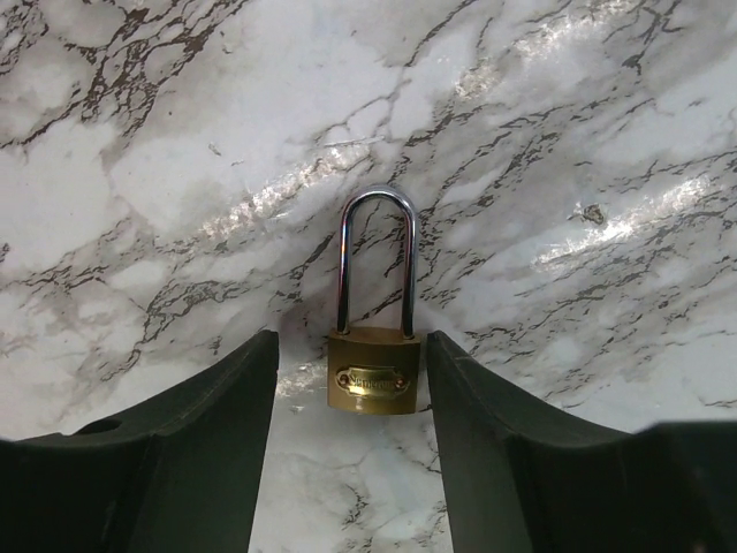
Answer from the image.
Question: Compute the depth of the long-shackled brass padlock near (372, 379) in camera coordinates. Answer in inches.
Answer: 5.9 inches

Question: Which one is more distant from the lens: the spot at (58, 408) or the spot at (674, 239)?
Answer: the spot at (58, 408)

Question: From where this photo was taken, how far away is the spot at (699, 407) (inches)?
Answer: 6.0 inches

Question: The long-shackled brass padlock near (372, 379) and the spot at (296, 130): distance (inches)?
Answer: 3.2 inches

